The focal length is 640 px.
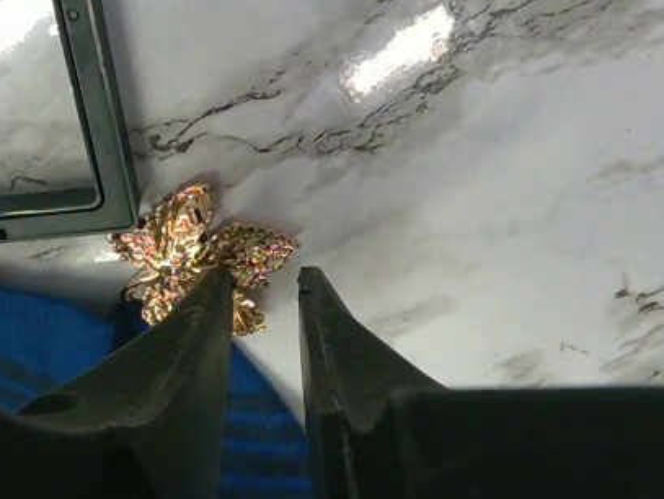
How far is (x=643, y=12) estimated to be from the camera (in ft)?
0.448

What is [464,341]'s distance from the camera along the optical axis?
0.590ft

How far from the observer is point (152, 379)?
85 millimetres

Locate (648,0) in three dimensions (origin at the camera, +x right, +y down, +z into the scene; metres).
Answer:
(0.067, -0.053, 0.135)

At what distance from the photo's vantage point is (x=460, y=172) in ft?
0.497

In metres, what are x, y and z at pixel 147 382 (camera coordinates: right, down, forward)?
(-0.024, 0.017, 0.083)

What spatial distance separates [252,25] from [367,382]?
0.079m

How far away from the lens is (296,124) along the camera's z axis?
0.140m

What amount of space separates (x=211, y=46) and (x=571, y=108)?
0.082 metres

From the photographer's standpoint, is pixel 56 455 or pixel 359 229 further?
pixel 359 229

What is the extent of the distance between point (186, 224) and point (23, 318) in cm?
4.6

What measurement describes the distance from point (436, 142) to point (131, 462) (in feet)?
0.338

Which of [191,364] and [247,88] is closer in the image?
[191,364]

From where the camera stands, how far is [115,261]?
0.152 m

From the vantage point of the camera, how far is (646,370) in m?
0.195

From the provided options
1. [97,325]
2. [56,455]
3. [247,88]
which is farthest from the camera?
[97,325]

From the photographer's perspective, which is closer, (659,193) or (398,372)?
(398,372)

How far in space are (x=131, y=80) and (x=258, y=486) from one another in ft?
0.364

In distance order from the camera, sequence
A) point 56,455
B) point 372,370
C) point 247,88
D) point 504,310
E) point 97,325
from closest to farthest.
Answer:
point 56,455, point 372,370, point 247,88, point 97,325, point 504,310

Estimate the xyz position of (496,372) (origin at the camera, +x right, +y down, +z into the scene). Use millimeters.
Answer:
(46, 35, 188)

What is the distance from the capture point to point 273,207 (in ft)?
0.493

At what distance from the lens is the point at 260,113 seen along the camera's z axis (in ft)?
0.450

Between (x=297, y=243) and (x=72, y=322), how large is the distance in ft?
0.187
